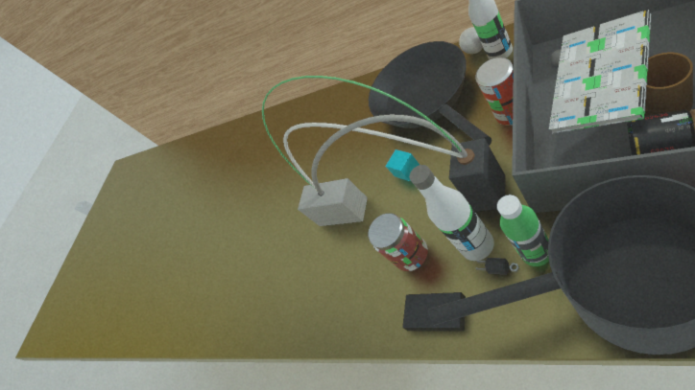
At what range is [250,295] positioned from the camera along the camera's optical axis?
101.6cm

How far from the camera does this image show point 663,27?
30.71 inches

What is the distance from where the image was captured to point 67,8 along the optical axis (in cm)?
138.8

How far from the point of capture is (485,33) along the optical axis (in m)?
0.906

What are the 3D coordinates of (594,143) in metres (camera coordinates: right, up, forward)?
(0.414, 0.087, 0.744)

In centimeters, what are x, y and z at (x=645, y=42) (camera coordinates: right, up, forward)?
(44.1, 22.6, 64.9)

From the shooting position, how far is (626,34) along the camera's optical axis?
0.679m

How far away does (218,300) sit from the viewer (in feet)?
3.491

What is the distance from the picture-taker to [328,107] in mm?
1212

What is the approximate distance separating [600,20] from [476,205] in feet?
1.452

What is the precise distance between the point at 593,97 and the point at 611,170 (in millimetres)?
132

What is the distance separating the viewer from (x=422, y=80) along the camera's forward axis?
3.471ft

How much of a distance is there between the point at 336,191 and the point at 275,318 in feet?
0.946

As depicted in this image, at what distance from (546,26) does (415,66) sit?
1.030ft

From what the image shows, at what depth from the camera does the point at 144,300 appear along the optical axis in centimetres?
122.0

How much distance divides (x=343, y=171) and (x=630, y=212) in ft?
1.949

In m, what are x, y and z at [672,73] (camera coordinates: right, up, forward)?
(0.511, 0.192, 0.689)
